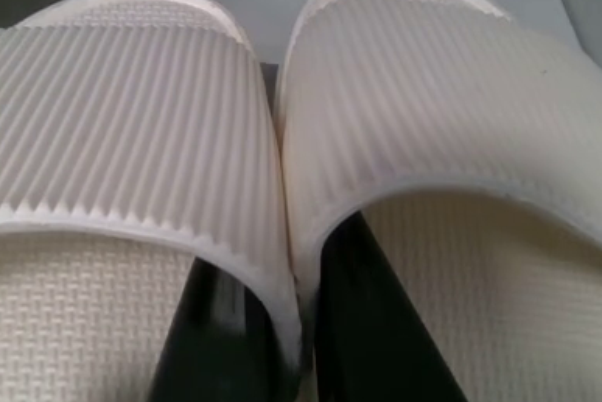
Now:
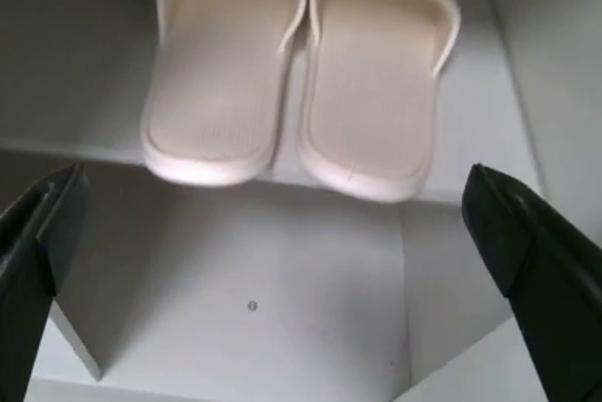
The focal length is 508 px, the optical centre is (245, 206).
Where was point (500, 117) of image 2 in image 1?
[533, 1]
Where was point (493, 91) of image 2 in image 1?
out of view
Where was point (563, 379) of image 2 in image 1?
on the gripper
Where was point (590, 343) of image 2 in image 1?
on the gripper
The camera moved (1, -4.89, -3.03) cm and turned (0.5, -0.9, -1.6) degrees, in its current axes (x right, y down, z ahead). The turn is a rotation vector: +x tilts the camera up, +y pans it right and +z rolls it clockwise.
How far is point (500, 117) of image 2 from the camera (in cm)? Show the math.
Same point in image 1: (533, 1)
Lens distortion: small
Without the rotation = (533, 1) rotated by (-0.5, 0.9, 1.6) degrees = (548, 13)
Parallax in y = 13 - 117 = -104 px
Pixels from centre = 13 - 206 = -193 px
Depth = (focal length * move down - pixels from centre * move ahead) / parallax = (508 * (-4.89) - (-193) * (-3.03)) / (-104) = (-2484.12 - 584.79) / (-104) = -3068.91 / (-104) = 29.5 cm
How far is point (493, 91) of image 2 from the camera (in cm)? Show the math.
Same point in image 1: out of view, so can't triangulate
Depth by eye ~ 29.9 cm
